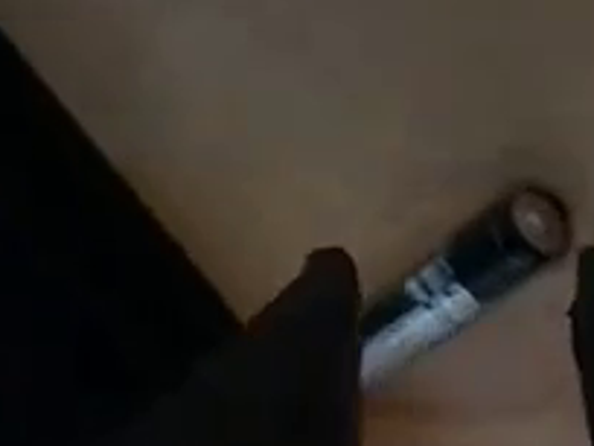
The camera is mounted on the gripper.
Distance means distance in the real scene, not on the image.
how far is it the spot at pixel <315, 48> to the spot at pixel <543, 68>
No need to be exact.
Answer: They're about 30 millimeters apart.
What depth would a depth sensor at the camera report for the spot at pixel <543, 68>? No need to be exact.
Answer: It's about 102 millimeters away.
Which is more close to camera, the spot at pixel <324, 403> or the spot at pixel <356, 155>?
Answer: The spot at pixel <324, 403> is nearer the lens.
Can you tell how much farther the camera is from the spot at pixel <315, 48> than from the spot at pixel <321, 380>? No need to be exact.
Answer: By about 40 millimeters.
